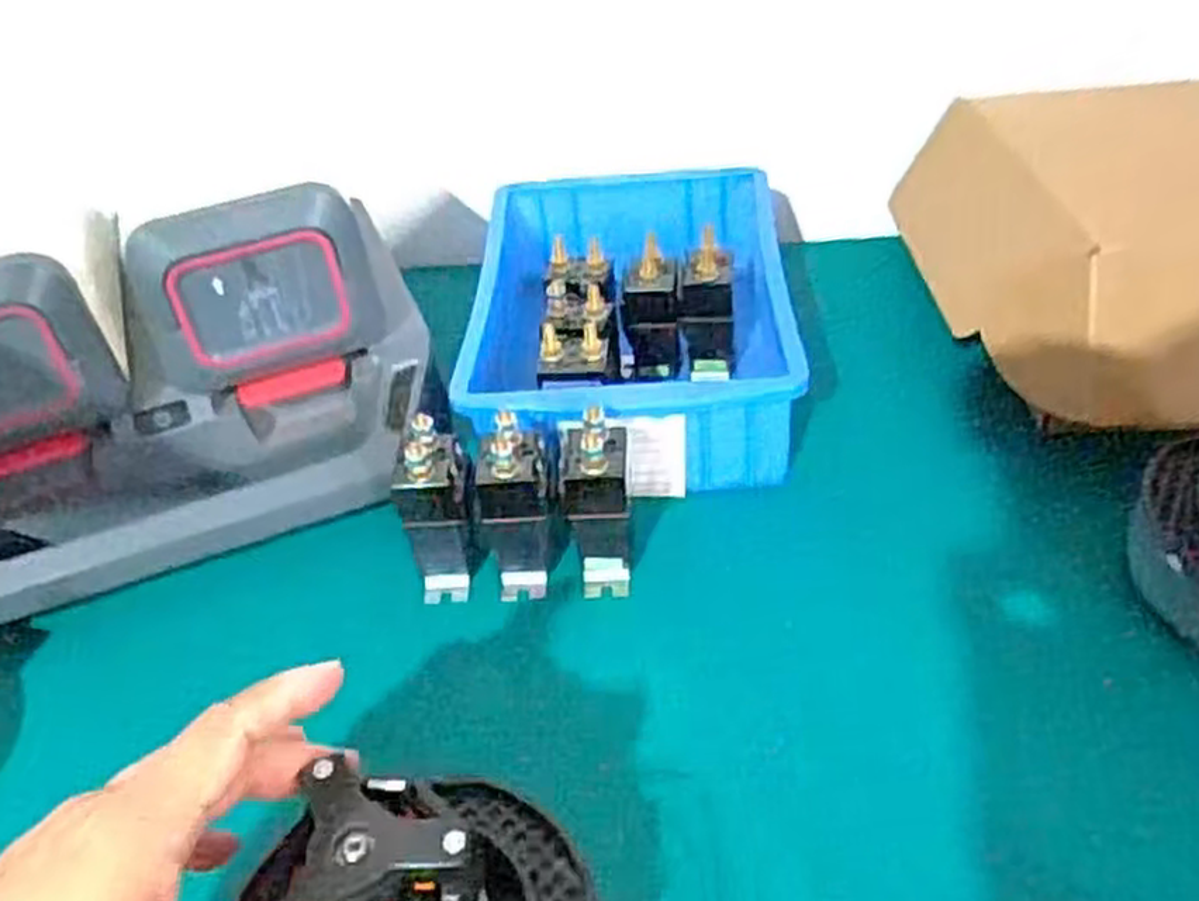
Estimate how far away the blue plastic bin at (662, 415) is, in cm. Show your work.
Endpoints: (450, 379), (810, 379)
Actual size: about 21.3 cm
Apparent size = 810 - 450 = 360 px
Focal length: about 1030 px
Depth = focal length * actual size / apparent size = 1030 * 21.3 / 360 = 60.9 cm
